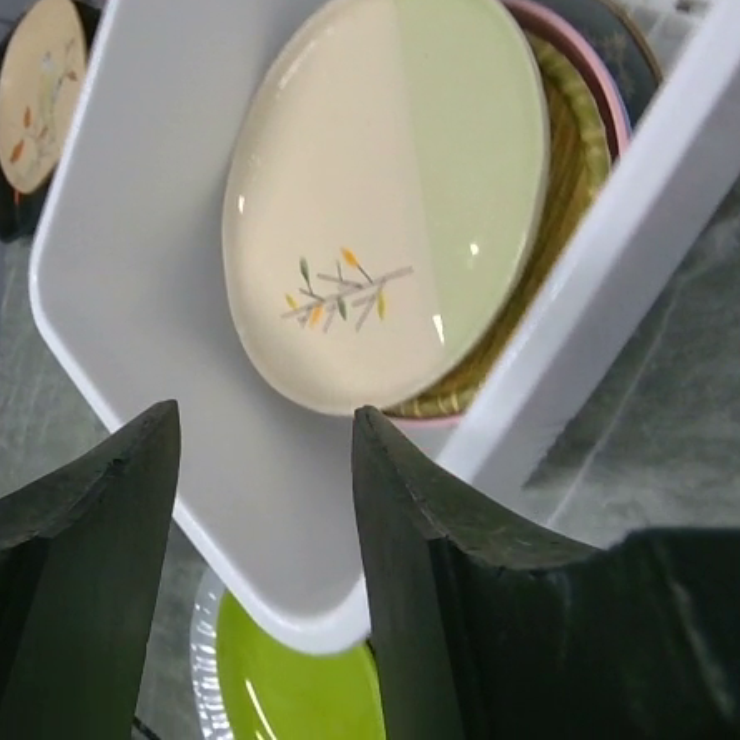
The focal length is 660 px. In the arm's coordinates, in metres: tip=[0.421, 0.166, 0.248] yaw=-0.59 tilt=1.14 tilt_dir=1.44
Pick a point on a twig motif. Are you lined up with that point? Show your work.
Twig motif: pixel (363, 295)
Where the gripper would land, going straight down: (567, 406)
Error right in the image ≈ -0.083 m
Error up in the image ≈ 0.053 m
Image right, in the arm's axes = (cos(yaw), sin(yaw)) = (cos(-0.59), sin(-0.59)) = (0.831, -0.556)
Image up, in the arm's axes = (-sin(yaw), cos(yaw)) = (0.556, 0.831)
Move = error right · image right + error up · image up = -0.083 · (0.831, -0.556) + 0.053 · (0.556, 0.831) = (-0.040, 0.090) m
Target = tip + move = (0.421, 0.166) + (-0.040, 0.090) = (0.381, 0.256) m
Distance to move = √((-0.040)² + 0.090²) = 0.098 m
Lined up (within 0.02 m)? 0.098 ≥ 0.02, so no
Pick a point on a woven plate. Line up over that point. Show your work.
Woven plate: pixel (581, 162)
Where the gripper would land, going straight down: (567, 406)
Error right in the image ≈ 0.021 m
Error up in the image ≈ 0.092 m
Image right, in the arm's axes = (cos(yaw), sin(yaw)) = (cos(-0.59), sin(-0.59)) = (0.831, -0.556)
Image up, in the arm's axes = (-sin(yaw), cos(yaw)) = (0.556, 0.831)
Move = error right · image right + error up · image up = 0.021 · (0.831, -0.556) + 0.092 · (0.556, 0.831) = (0.069, 0.065) m
Target = tip + move = (0.421, 0.166) + (0.069, 0.065) = (0.490, 0.231) m
Distance to move = √(0.069² + 0.065²) = 0.095 m
Lined up already (within 0.02 m)? 0.095 ≥ 0.02, so no
